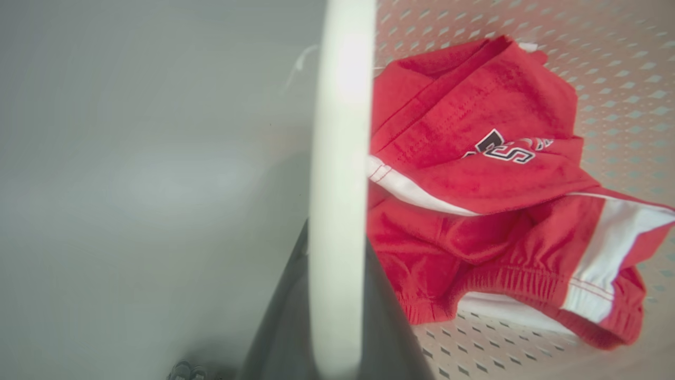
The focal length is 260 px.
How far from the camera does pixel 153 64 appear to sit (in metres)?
0.238

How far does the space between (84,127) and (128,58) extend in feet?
0.253

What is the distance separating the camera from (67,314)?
9.54 inches

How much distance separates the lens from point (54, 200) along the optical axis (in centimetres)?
23.4

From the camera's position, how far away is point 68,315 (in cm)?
24.2

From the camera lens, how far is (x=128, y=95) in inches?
9.36

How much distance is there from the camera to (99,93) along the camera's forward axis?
0.234 m

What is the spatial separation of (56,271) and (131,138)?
0.490 feet

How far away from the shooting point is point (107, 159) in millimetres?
239

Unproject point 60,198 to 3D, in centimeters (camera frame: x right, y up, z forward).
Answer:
(-26.4, 0.5, 23.5)

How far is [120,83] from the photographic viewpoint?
0.236 m

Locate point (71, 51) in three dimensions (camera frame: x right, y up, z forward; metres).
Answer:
(-0.249, 0.142, 0.226)

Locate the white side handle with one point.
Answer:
[340, 159]
